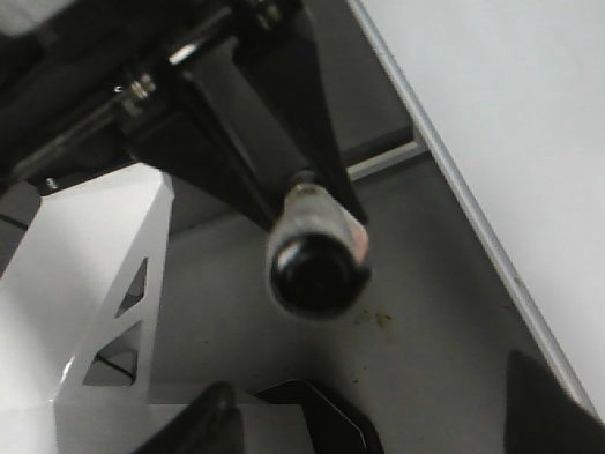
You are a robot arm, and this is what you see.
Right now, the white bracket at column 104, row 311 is 41.9 cm from the gripper tips.
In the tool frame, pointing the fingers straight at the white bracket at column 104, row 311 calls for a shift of 22.2 cm left and 13.2 cm down.
